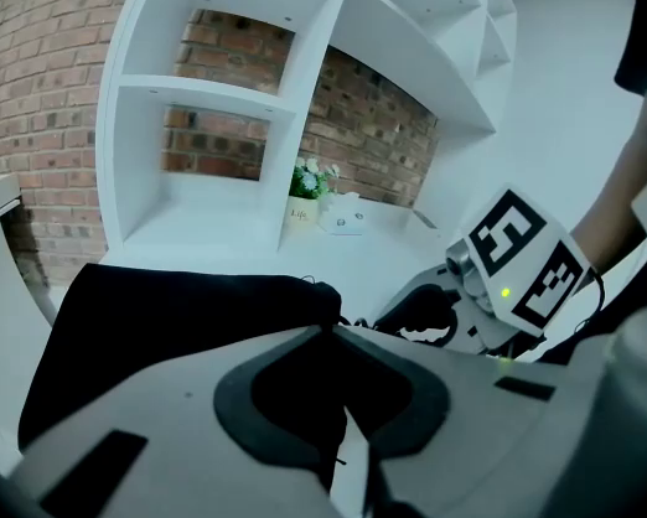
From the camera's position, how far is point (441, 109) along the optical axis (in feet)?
1.61

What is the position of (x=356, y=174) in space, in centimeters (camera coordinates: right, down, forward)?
(12.7, -32.5, 66.3)

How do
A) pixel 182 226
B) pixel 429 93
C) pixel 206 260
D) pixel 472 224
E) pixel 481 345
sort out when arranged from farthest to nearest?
pixel 429 93 > pixel 182 226 > pixel 206 260 > pixel 472 224 > pixel 481 345

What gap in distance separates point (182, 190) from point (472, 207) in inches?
37.47

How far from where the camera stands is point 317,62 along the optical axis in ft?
0.60

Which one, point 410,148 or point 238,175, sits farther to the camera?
point 410,148

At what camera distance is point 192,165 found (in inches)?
16.58

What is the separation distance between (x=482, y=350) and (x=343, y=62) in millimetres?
734

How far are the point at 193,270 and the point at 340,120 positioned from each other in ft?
1.96

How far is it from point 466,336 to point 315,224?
43.1cm

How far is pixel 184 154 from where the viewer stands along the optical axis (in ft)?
1.29

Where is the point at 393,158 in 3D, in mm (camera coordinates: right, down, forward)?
(297, -421, 685)

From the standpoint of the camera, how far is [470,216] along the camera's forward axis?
0.60 m

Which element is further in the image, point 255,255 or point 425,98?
point 425,98

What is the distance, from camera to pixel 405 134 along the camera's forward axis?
2.089 feet

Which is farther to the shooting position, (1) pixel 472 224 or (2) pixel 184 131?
(2) pixel 184 131

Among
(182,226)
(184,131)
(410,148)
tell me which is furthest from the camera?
(410,148)

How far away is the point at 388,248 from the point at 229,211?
0.45 meters

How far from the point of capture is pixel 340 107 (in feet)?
1.59

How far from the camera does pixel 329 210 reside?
1.636 ft

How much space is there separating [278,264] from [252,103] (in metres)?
0.26

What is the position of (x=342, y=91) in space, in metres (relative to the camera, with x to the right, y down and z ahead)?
(0.060, -0.531, 0.453)

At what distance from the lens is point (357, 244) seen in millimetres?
489
